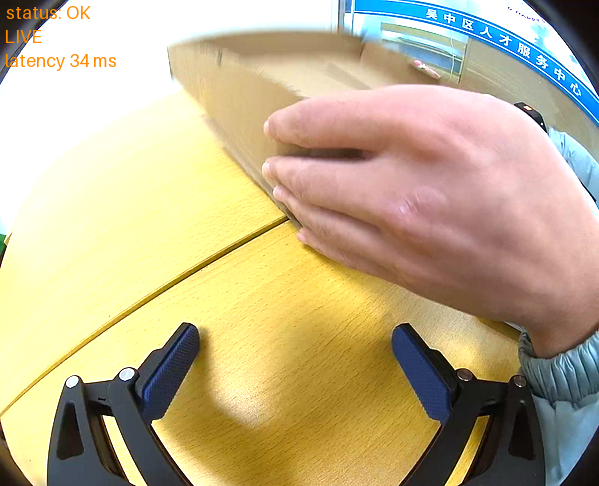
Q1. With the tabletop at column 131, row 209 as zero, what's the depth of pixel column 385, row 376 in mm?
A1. -75

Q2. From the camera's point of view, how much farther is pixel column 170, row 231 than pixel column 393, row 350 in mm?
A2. 55

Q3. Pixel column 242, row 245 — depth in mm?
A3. 153

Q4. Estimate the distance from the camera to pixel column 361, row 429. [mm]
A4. 87

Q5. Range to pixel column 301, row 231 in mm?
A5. 143

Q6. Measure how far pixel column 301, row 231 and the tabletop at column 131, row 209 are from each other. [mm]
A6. 170

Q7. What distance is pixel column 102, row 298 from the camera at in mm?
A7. 124

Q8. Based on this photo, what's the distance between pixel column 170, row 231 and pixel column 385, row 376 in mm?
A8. 178

